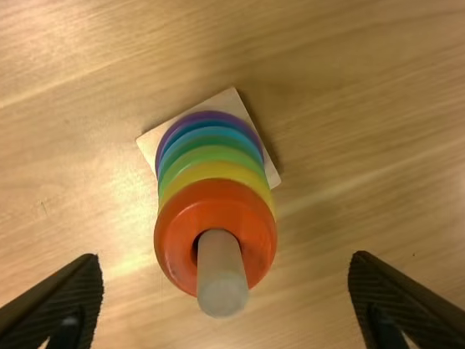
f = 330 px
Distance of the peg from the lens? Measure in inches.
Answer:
3.5 inches.
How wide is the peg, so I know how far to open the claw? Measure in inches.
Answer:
0.5 inches.
